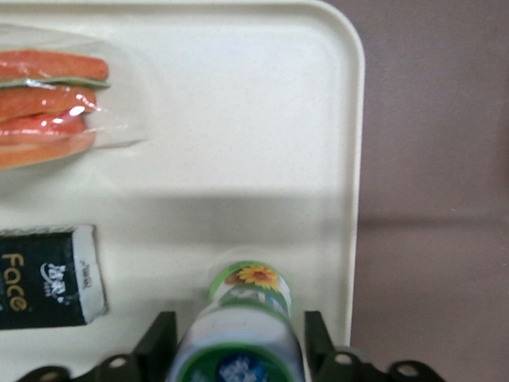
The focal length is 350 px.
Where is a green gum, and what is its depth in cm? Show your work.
Position in the image: (242, 347)
Opposite edges: (182, 340), (297, 340)
Size in pixels = 297 - 182 = 115 px
True size ≈ 4.5 cm
Distance = focal length × true size / size in pixels = 350 × 4.5 / 115 = 13.7 cm
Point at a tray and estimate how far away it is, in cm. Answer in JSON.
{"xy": [242, 124], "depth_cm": 19.3}
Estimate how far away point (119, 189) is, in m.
0.200
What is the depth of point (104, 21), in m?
0.185
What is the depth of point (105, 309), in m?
0.209
